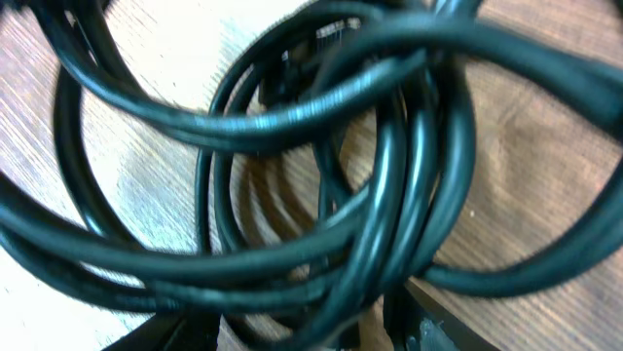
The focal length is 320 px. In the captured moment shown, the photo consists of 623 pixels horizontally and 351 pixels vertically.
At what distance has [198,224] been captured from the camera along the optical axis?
0.129 m

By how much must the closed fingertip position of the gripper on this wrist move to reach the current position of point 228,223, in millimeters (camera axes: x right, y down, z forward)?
(-32, -15, 30)

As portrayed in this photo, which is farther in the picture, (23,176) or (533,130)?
(23,176)

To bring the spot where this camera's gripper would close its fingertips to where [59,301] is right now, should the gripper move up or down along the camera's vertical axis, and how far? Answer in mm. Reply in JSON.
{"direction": "down", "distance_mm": 24}

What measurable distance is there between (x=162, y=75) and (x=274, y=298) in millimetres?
139

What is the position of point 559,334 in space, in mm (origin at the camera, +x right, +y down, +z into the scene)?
(78, 50, 98)

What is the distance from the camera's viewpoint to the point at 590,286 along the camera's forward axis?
9.8 cm

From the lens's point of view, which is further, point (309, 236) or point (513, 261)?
point (513, 261)

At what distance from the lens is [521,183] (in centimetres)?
11.0

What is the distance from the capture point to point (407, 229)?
0.063 meters

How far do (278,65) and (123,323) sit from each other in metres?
0.128

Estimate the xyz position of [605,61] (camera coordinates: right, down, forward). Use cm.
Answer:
(10.6, -4.0, 11.1)

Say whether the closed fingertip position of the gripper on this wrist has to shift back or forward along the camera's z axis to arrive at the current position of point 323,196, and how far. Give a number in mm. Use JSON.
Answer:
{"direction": "forward", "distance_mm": 25}

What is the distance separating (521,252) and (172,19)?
0.628ft

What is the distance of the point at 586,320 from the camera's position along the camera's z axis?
0.318 ft

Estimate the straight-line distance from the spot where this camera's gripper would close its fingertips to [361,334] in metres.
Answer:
0.034

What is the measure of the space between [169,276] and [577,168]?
0.129 meters

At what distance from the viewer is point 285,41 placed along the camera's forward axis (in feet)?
0.376

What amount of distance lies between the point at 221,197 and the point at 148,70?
0.088 metres

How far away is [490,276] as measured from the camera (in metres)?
0.063

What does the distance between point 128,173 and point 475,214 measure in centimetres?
15.3

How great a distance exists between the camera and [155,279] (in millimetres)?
62

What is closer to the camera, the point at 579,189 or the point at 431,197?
the point at 431,197

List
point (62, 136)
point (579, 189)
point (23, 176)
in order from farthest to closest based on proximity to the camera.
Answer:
point (23, 176), point (579, 189), point (62, 136)

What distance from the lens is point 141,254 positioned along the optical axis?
0.200 feet

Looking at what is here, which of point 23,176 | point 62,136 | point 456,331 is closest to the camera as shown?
point 456,331

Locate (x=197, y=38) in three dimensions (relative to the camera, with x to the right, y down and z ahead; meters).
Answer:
(-0.057, -0.070, 0.160)
